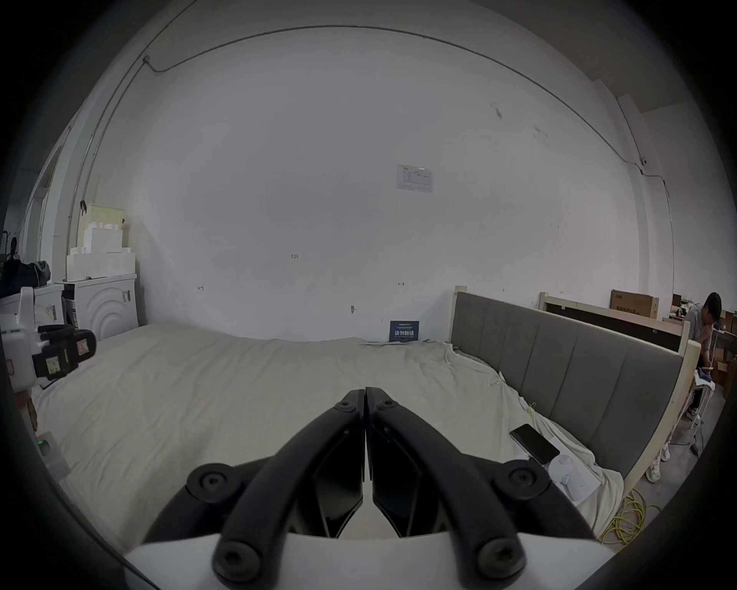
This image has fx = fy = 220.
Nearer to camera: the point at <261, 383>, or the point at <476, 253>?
Of the point at <476, 253> and the point at <261, 383>, the one nearer the lens is the point at <261, 383>.

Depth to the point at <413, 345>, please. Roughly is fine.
The estimated depth of the point at <413, 345> from the camera is 115 cm.

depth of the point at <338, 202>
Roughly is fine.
In camera coordinates, the point at <338, 202> has a depth of 115 cm.

